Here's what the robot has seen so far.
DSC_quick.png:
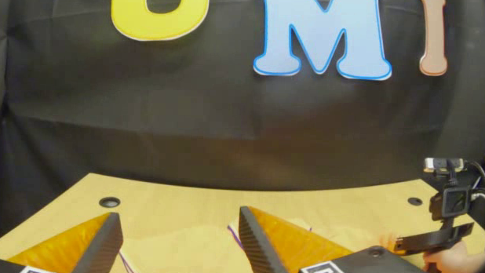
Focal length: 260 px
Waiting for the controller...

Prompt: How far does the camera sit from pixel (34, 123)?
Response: Around 671 mm.

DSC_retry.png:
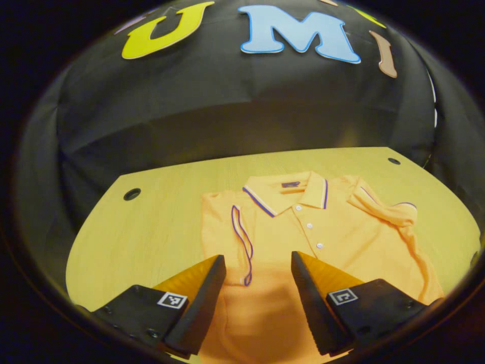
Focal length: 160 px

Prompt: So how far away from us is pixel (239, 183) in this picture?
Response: Around 373 mm.

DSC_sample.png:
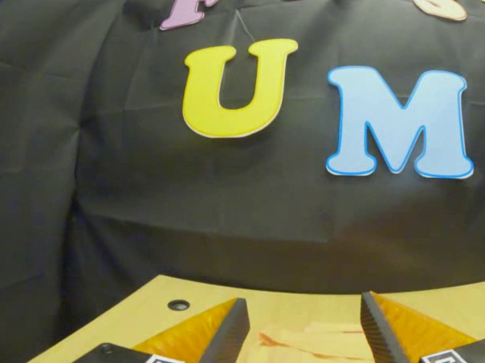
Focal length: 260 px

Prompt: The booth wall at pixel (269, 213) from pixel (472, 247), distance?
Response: Around 594 mm.

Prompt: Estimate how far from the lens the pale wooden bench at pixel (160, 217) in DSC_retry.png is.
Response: Around 291 mm.

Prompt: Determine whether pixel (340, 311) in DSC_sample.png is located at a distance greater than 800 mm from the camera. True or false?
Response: False.

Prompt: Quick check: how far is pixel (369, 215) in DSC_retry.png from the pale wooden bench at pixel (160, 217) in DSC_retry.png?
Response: Around 402 mm.

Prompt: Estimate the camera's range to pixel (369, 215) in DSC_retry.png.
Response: Around 217 mm.

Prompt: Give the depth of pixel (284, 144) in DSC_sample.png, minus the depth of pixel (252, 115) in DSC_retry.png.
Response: 228 mm.

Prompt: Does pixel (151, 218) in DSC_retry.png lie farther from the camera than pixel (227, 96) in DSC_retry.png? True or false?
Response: False.

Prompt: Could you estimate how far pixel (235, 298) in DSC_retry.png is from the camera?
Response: Around 146 mm.

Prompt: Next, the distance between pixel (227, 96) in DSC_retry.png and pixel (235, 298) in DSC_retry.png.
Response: Around 501 mm.

